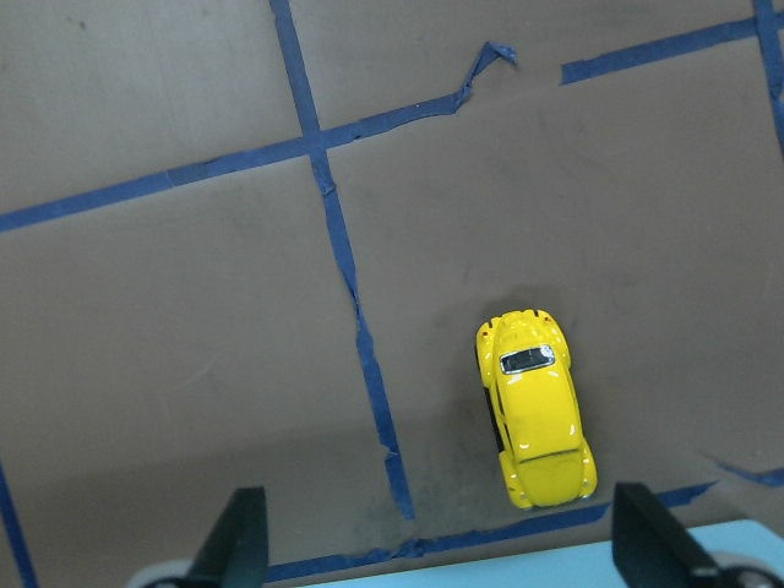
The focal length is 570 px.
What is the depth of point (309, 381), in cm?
32.5
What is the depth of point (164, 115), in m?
0.315
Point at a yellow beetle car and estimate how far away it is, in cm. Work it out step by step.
Position in the image: (545, 456)
Opposite edges: (512, 311), (556, 504)
Size in the image = √((556 - 512)² + (504 - 311)²) = 198 px
True size ≈ 10.3 cm
Depth = focal length · true size / size in the image = 570 · 10.3 / 198 = 29.7 cm
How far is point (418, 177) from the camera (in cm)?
30.8
